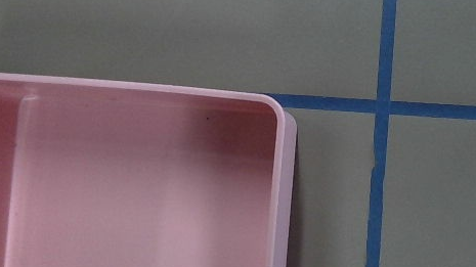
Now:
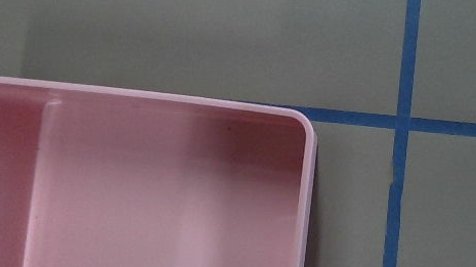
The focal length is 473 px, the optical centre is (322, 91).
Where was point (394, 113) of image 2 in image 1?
[374, 97]
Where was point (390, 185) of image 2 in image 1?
[372, 170]
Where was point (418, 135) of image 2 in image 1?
[398, 119]
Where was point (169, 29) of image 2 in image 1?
[144, 19]
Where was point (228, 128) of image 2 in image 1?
[207, 118]
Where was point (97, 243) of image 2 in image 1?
[79, 239]
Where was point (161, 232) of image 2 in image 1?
[142, 225]
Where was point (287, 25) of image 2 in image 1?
[263, 11]
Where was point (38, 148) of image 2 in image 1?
[15, 145]
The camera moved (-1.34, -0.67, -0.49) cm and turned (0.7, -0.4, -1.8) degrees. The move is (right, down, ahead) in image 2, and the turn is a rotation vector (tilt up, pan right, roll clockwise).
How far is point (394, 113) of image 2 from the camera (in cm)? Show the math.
Match in image 1: (374, 97)
Lens distortion: small
Without the rotation = (374, 97) rotated by (-0.7, 0.4, 1.8) degrees = (377, 104)
Disparity in x = 377 - 394 = -17 px
Pixels from centre = 377 - 322 = 55 px
Depth = (focal length * move right - pixels from centre * move ahead) / disparity = (473 * (-1.34) - 55 * (-0.49)) / (-17) = (-633.82 - (-26.95)) / (-17) = -606.87 / (-17) = 35.7 cm
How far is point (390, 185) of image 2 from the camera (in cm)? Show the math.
Match in image 1: (372, 170)
Lens distortion: small
Without the rotation = (372, 170) rotated by (-0.7, 0.4, 1.8) degrees = (373, 178)
Disparity in x = 373 - 390 = -17 px
Pixels from centre = 373 - 322 = 51 px
Depth = (focal length * move right - pixels from centre * move ahead) / disparity = (473 * (-1.34) - 51 * (-0.49)) / (-17) = (-633.82 - (-24.99)) / (-17) = -608.83 / (-17) = 35.8 cm
